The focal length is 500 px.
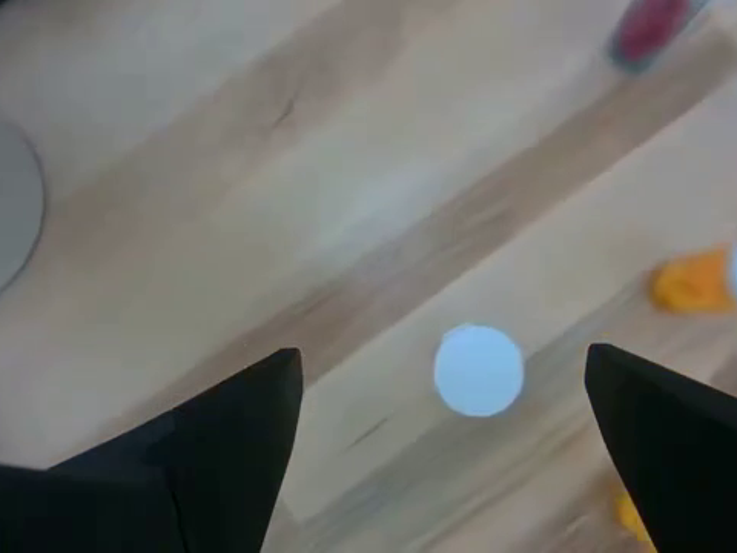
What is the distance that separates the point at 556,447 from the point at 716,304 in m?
0.082

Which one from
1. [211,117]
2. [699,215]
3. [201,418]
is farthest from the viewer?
[211,117]

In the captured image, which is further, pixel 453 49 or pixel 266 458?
pixel 453 49

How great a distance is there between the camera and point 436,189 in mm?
214

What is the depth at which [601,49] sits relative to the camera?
213 millimetres

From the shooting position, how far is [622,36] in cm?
20.1

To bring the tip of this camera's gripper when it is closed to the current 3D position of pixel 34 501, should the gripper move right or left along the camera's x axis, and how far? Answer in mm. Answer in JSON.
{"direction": "left", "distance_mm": 44}

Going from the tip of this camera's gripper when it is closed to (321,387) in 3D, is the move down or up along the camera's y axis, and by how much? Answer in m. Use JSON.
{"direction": "down", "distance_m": 0.026}

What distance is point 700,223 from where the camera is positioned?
20.1 cm

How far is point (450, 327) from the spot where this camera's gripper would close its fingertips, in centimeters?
10.0

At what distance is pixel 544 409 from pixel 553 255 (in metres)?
0.064

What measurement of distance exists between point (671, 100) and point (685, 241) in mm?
62

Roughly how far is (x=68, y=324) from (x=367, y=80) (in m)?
0.170

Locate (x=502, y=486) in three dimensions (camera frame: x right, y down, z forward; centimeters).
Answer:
(5.5, 8.6, 19.8)

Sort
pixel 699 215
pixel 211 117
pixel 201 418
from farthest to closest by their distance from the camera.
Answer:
1. pixel 211 117
2. pixel 699 215
3. pixel 201 418

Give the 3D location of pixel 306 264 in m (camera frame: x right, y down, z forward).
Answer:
(-0.026, -0.005, 0.216)

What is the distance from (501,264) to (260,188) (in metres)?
0.110

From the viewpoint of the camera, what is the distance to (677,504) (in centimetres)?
7.3

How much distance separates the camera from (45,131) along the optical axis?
23.3cm

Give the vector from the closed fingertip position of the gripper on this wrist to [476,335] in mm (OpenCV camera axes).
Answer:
(19, -1, 49)

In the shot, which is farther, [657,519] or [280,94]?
[280,94]

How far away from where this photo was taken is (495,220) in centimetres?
21.0

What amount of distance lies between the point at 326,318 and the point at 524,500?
0.110 meters

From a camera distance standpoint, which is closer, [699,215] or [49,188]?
[699,215]

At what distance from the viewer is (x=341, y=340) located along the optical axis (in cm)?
21.1

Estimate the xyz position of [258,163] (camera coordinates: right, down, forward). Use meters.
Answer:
(-0.048, -0.050, 0.223)

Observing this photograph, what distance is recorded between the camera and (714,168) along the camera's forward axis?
20.3cm
